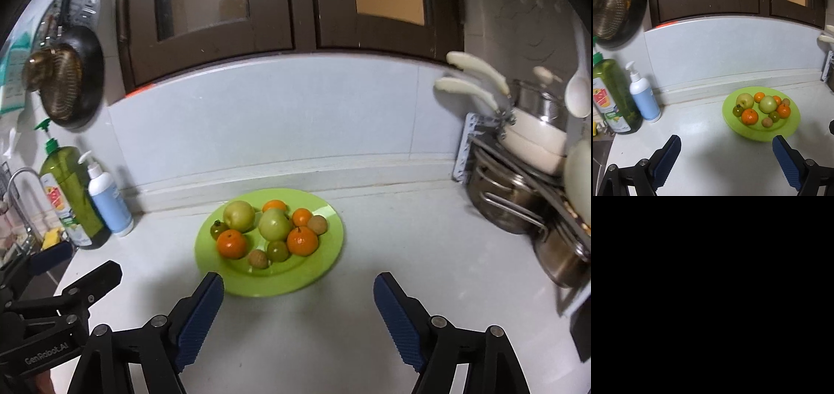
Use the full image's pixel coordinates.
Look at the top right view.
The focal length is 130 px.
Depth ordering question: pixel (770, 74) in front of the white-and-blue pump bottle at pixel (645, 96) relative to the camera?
no
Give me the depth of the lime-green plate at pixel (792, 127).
roughly 26.4 cm
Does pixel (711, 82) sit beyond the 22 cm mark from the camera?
yes
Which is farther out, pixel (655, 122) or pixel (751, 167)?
pixel (655, 122)
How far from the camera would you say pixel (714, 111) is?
roughly 37.0 cm
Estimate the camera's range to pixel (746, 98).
roughly 32.7 cm
